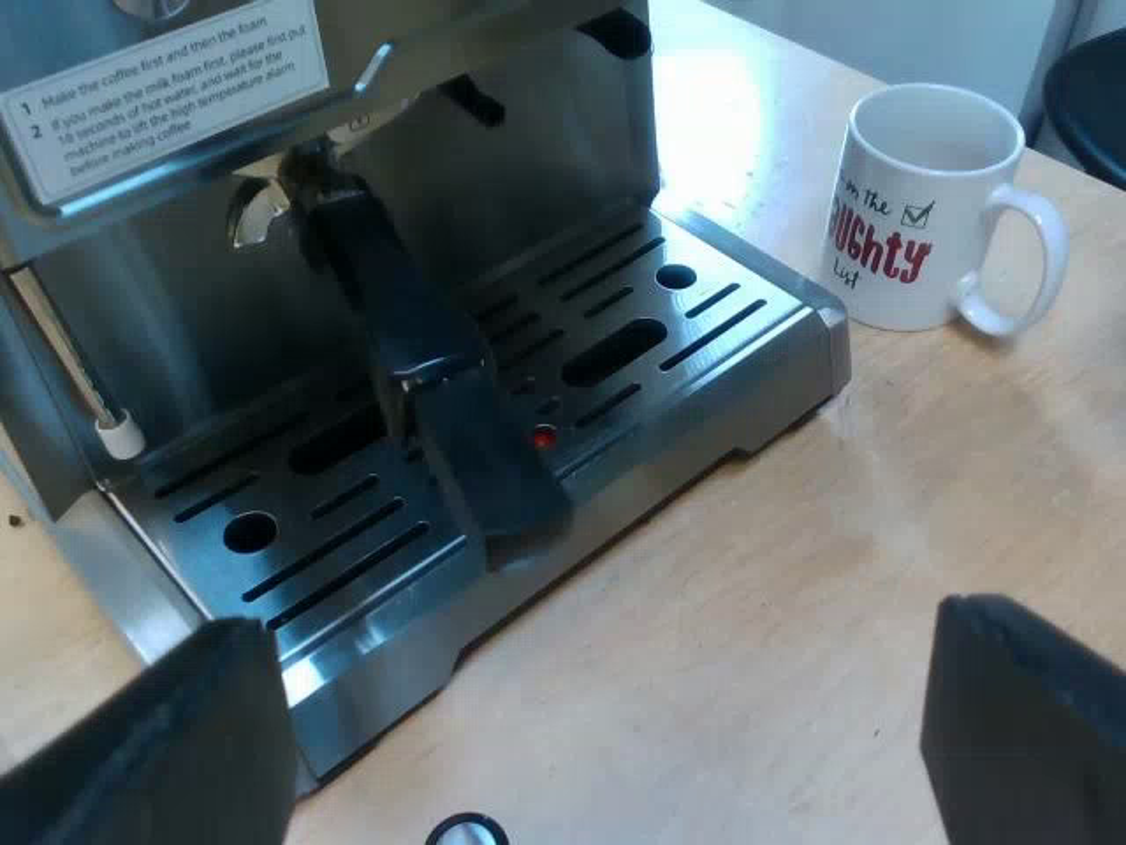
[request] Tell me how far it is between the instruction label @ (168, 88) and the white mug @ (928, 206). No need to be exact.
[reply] 14 inches.
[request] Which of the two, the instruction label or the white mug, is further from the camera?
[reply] The white mug.
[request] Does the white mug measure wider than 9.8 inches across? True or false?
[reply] False.
